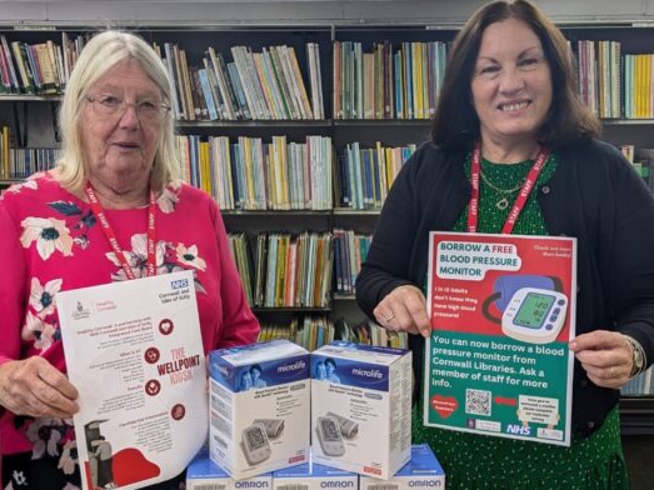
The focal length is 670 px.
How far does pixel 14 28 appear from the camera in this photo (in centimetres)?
361

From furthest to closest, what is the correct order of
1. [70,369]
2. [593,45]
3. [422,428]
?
[593,45]
[422,428]
[70,369]

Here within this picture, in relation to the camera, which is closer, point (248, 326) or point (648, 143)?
point (248, 326)

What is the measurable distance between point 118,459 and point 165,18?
3127 millimetres

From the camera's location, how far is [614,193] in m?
1.39

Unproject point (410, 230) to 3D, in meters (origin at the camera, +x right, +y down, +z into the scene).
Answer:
(0.19, -0.03, 1.54)

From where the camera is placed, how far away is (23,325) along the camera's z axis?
1.36 m

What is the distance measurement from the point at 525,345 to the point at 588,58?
2.89m

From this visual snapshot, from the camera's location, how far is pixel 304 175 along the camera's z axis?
375 centimetres

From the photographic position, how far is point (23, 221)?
1.38 meters

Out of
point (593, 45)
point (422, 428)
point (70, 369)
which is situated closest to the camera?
point (70, 369)

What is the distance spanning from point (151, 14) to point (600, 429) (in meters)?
3.32

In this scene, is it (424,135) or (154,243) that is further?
(424,135)

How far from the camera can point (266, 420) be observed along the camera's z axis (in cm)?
119

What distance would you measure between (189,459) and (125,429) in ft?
0.48

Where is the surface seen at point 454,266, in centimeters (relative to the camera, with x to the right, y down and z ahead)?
(25, 4, 135)

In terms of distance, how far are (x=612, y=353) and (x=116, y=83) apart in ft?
3.77

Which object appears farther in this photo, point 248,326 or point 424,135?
point 424,135

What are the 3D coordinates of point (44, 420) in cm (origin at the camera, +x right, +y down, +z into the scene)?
(-59, 36, 139)

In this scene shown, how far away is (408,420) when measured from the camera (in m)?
1.25

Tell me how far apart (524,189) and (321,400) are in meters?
0.61

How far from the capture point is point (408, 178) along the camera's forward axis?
156 cm

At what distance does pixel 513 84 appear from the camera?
1.38m
